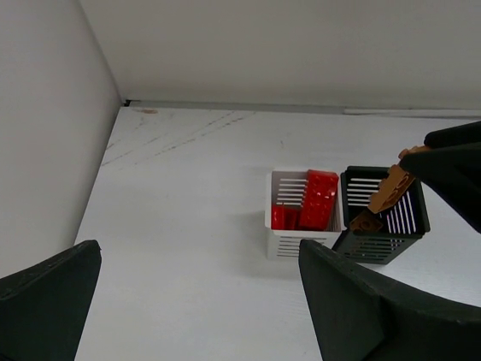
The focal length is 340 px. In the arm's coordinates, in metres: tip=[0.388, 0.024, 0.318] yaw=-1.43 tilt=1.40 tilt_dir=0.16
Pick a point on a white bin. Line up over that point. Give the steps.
White bin: at (286, 184)
Where the gripper would land: (230, 342)
Offset right in the picture ≈ 0.080 m
Offset up in the picture ≈ 0.170 m
Picture right, in the arm's axes = (cos(yaw), sin(yaw)) = (cos(-1.43), sin(-1.43)) = (0.140, -0.990)
Picture up, in the arm's axes = (-sin(yaw), cos(yaw)) = (0.990, 0.140)
Move = offset right × picture right + offset up × picture up = 0.080 × (0.140, -0.990) + 0.170 × (0.990, 0.140) = (0.179, -0.055) m
Goal = tip + move = (0.388, 0.024) + (0.179, -0.055) = (0.567, -0.031) m
Length of the move = √(0.179² + (-0.055)²) = 0.187 m
Lined up before the move (within 0.02 m)? 0.187 ≥ 0.02, so no
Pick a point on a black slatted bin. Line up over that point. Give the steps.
Black slatted bin: at (406, 224)
Where the gripper would land: (230, 342)
Offset right in the picture ≈ 0.210 m
Offset up in the picture ≈ 0.112 m
Picture right, in the arm's axes = (cos(yaw), sin(yaw)) = (cos(-1.43), sin(-1.43)) = (0.140, -0.990)
Picture up, in the arm's axes = (-sin(yaw), cos(yaw)) = (0.990, 0.140)
Move = offset right × picture right + offset up × picture up = 0.210 × (0.140, -0.990) + 0.112 × (0.990, 0.140) = (0.140, -0.192) m
Goal = tip + move = (0.388, 0.024) + (0.140, -0.192) = (0.528, -0.168) m
Length of the move = √(0.140² + (-0.192)²) = 0.238 m
Lined up before the move (within 0.02 m)? 0.238 ≥ 0.02, so no
